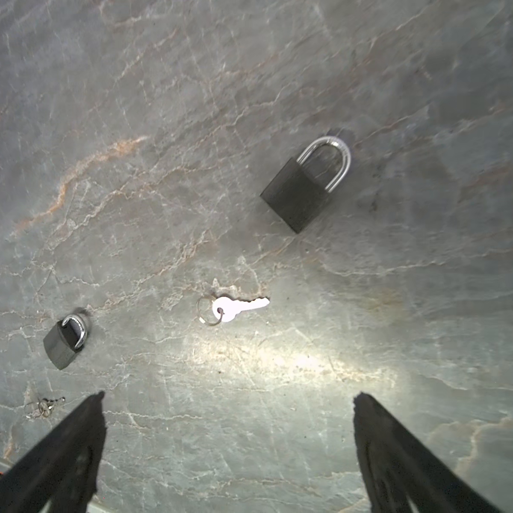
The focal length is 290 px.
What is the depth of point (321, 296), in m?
0.174
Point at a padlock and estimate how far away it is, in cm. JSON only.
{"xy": [297, 198], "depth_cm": 16.4}
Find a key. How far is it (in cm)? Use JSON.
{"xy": [225, 307], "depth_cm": 19.9}
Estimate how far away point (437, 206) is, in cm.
14.8
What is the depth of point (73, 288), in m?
0.258
